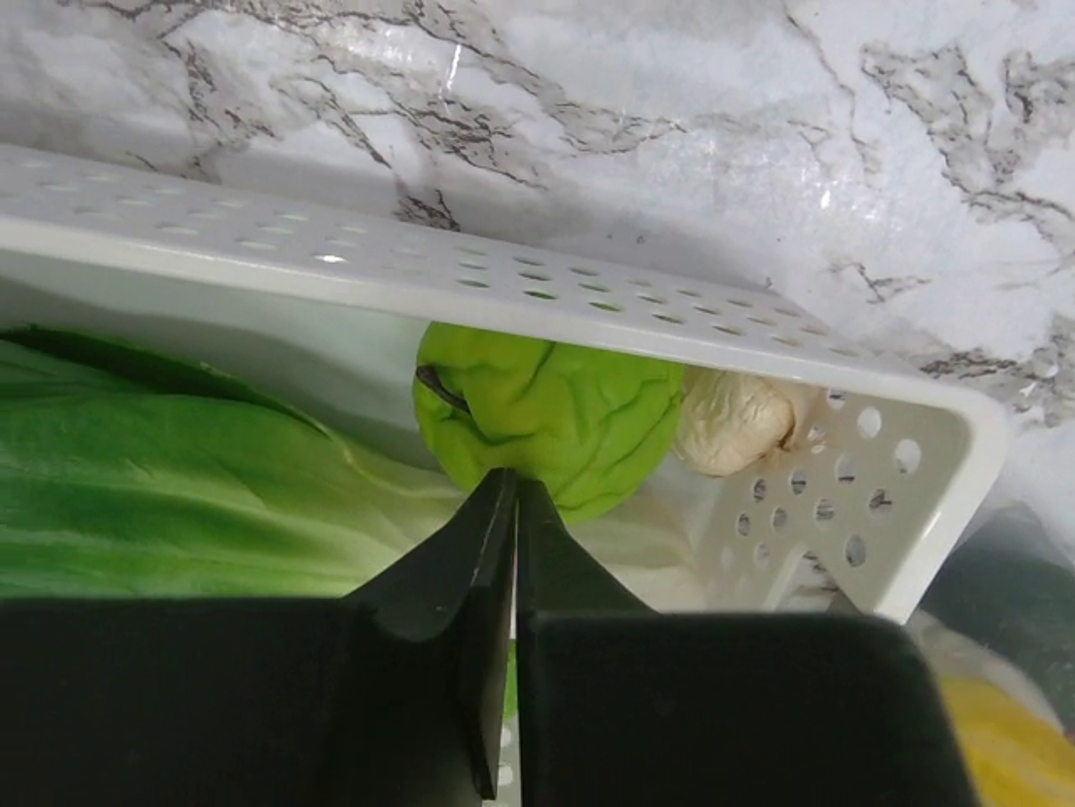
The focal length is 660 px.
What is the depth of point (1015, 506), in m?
0.260
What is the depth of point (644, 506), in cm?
23.5
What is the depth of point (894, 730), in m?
0.030
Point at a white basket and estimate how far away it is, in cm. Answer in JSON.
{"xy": [879, 500], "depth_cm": 15.9}
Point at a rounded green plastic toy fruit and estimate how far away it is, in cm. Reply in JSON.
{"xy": [573, 416], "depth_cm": 14.7}
